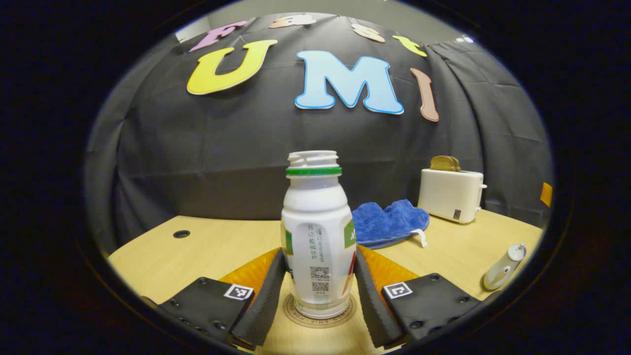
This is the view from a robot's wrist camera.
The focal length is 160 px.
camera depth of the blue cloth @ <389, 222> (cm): 32.8
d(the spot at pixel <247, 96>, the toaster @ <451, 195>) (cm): 70.5
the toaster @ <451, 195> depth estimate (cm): 33.6
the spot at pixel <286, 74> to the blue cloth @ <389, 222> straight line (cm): 57.4
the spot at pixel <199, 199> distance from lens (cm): 40.8
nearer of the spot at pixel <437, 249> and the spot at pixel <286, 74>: spot at pixel <437, 249>
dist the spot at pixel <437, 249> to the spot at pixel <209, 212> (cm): 63.5
